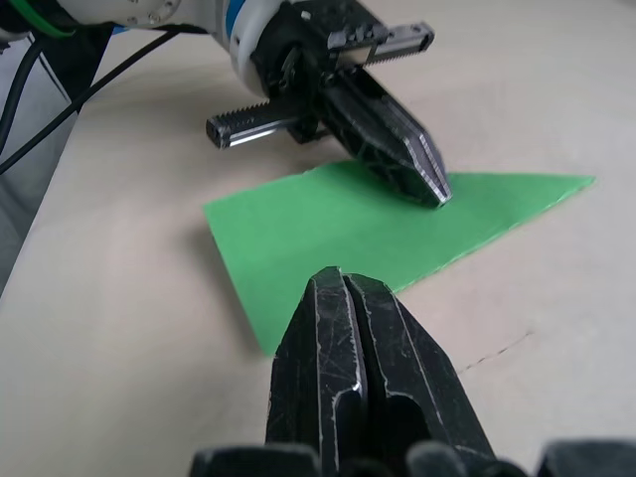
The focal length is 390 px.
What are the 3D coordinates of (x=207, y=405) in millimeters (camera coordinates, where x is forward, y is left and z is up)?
(118, 34, -52)

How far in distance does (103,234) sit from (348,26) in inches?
5.55

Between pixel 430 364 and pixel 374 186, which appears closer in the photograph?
pixel 430 364

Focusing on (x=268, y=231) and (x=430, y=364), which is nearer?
(x=430, y=364)

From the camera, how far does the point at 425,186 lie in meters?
0.157

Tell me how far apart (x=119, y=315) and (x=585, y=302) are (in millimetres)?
168

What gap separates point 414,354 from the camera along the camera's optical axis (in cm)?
6.5

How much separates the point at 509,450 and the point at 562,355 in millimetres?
36

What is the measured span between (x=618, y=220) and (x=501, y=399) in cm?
9.4

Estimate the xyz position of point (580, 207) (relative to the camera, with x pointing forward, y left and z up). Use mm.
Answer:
(160, -109, 12)

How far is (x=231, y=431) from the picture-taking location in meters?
0.112

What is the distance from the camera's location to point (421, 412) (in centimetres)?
5.6

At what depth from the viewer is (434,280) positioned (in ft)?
0.471

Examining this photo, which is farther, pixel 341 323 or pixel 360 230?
pixel 360 230

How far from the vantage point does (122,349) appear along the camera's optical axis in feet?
0.446

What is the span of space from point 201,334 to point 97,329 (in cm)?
4.2

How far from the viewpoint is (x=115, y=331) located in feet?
0.464

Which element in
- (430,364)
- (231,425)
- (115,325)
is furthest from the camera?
(115,325)

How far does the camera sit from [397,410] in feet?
0.190

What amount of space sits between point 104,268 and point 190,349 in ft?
0.204

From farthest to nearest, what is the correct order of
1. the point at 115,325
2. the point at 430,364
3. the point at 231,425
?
the point at 115,325 > the point at 231,425 > the point at 430,364

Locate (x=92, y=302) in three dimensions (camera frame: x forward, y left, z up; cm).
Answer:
(15.2, 8.9, -2.6)

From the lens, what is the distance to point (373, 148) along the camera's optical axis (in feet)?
0.532
